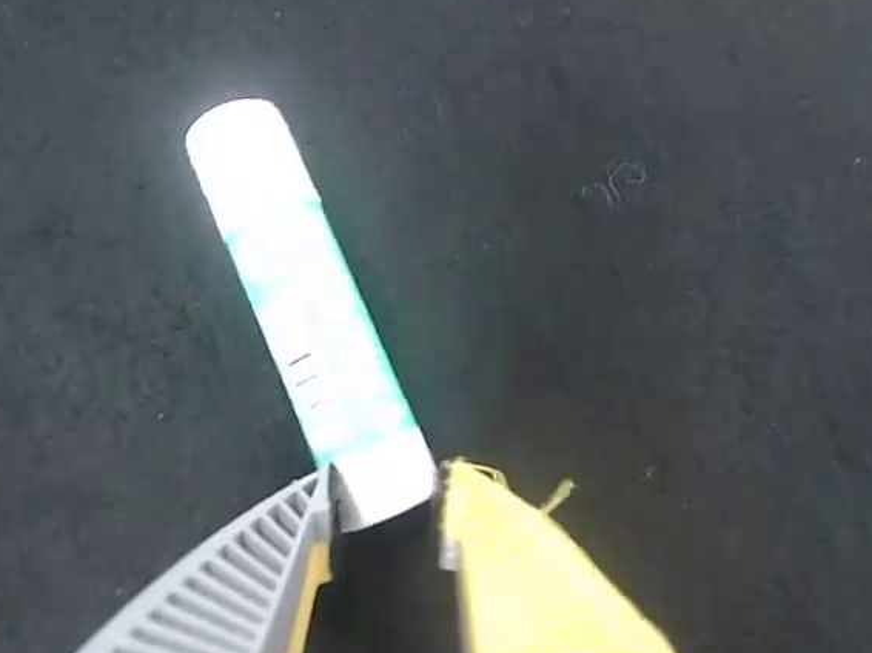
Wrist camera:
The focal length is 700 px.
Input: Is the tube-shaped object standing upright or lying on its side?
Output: Lying on its side
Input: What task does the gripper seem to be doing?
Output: It seems to be grasping one end of a white and green tube to pick it up.
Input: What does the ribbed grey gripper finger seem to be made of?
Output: Plastic or rubber
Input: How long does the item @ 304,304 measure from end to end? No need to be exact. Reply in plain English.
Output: Approximately 93 mm.
